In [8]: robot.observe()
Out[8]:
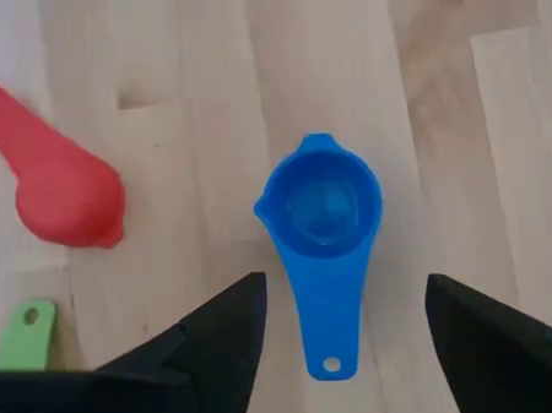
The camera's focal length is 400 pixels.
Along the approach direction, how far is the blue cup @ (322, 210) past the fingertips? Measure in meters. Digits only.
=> 0.106
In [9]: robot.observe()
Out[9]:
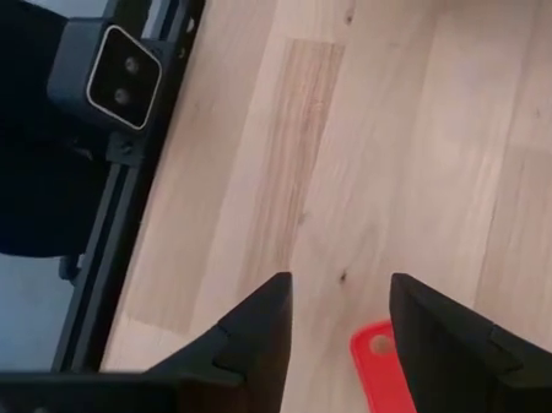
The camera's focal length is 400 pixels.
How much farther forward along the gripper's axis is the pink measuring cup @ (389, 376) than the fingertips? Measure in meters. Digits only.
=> 0.047
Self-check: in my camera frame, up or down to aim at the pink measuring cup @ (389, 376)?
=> down
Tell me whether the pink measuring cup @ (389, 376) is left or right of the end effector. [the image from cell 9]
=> right
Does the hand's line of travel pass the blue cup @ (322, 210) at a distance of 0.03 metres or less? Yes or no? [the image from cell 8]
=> yes
